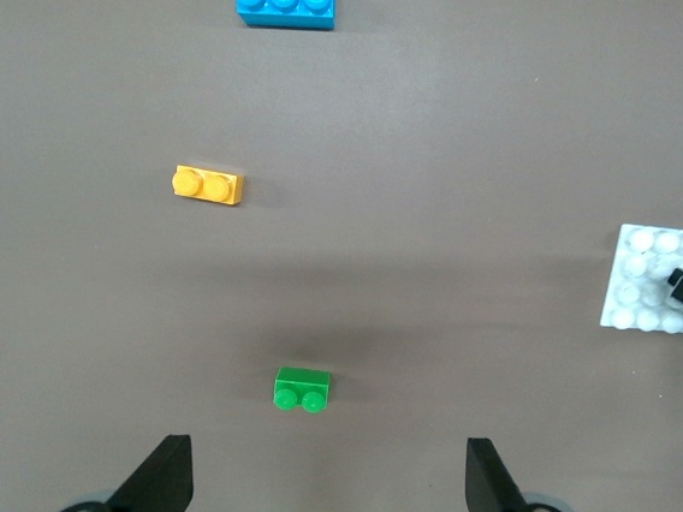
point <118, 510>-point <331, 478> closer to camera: point <118, 510>
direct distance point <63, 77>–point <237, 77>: 186 millimeters
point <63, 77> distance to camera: 515 millimeters
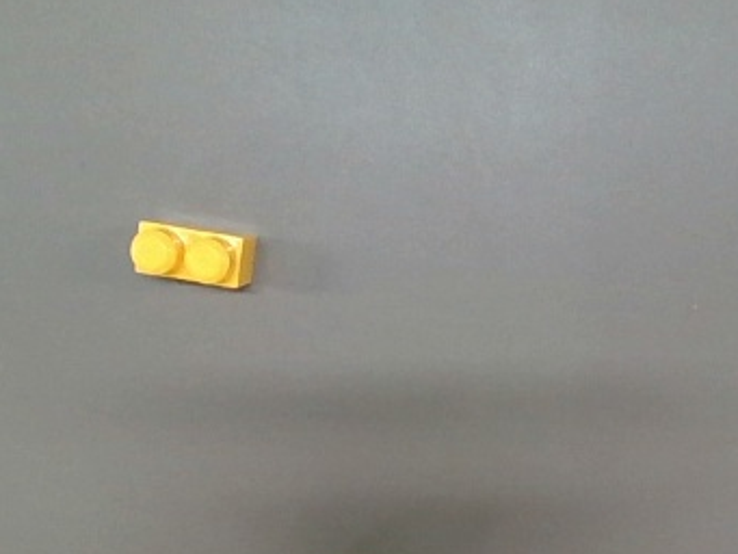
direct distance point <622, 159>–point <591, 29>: 80 millimeters
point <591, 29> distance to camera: 520 millimeters
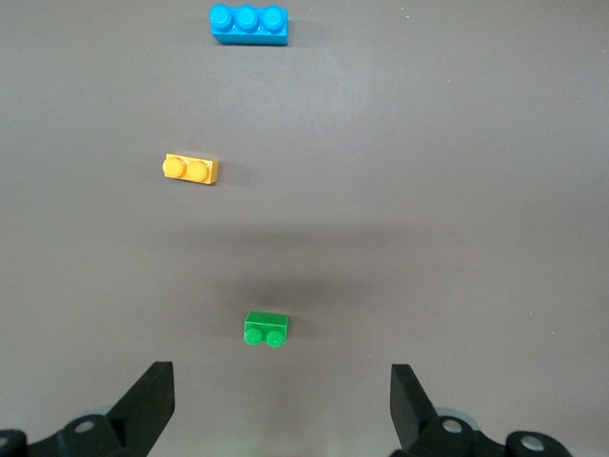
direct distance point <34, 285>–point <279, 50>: 515 millimeters
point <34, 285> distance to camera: 573 millimeters
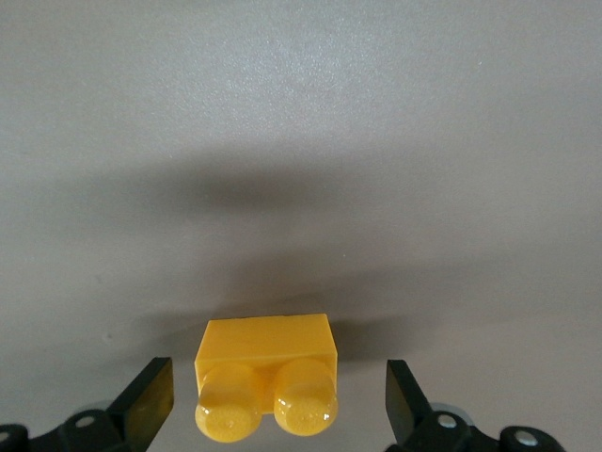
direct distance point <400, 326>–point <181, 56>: 176 millimeters
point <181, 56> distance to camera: 160 millimeters
